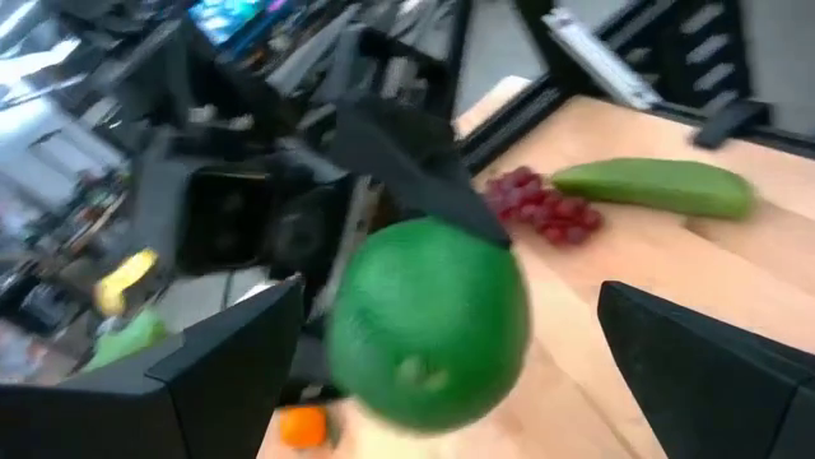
> Can you tell how far the green lime seen at 428,325 is from the camera?
110 mm
> TCP to the orange pepper, side/vertical/depth components?
left: 110 mm, down: 236 mm, forward: 201 mm
> how much sideways and how much vertical for the gripper to target the green lime seen at 428,325
left: 5 mm, down: 5 mm
